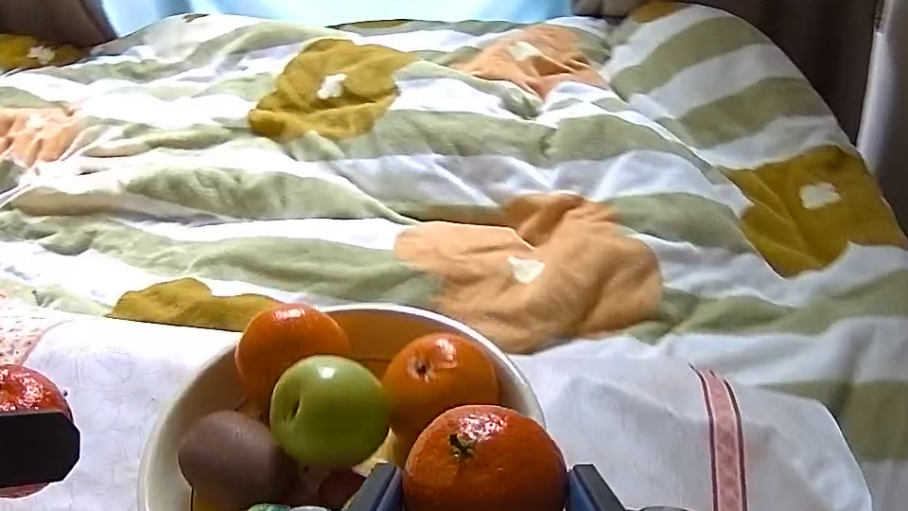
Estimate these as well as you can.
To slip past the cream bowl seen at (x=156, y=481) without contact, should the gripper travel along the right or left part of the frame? Right.
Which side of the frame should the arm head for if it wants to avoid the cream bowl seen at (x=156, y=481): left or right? Right.
